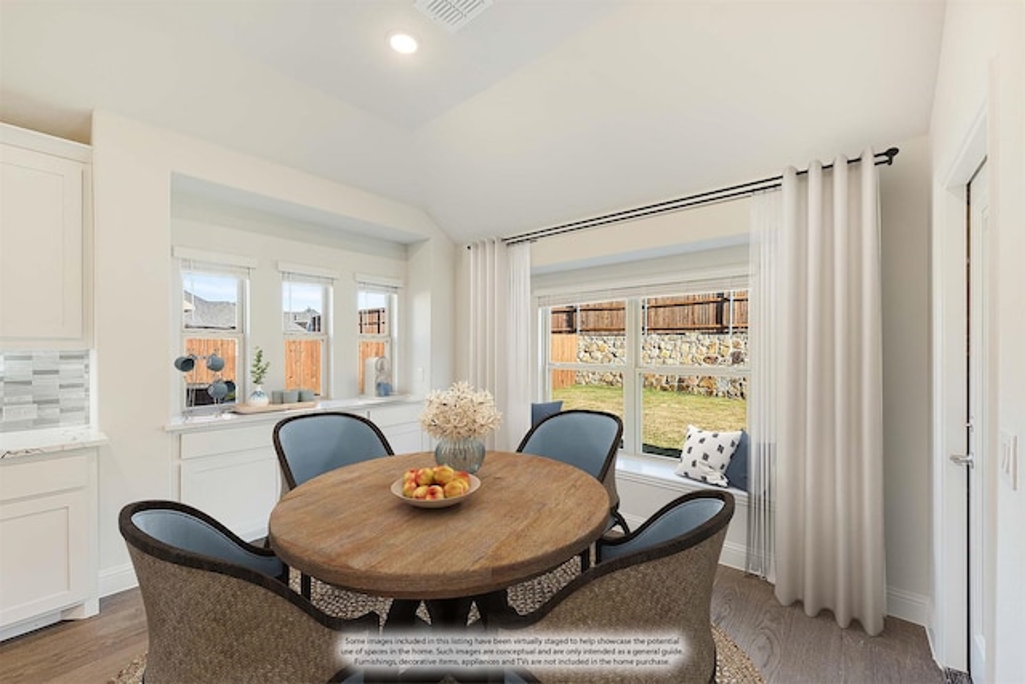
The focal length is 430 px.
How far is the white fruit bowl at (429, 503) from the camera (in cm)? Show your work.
Opposite edges: (390, 491), (480, 486)
Actual span: about 30.7 cm
Span in pixels = sqrt((480 - 390)^2 + (491 - 486)^2) = 90 px
Distance = focal length * actual span / span in pixels = 430 * 30.7 / 90 = 146.7 cm
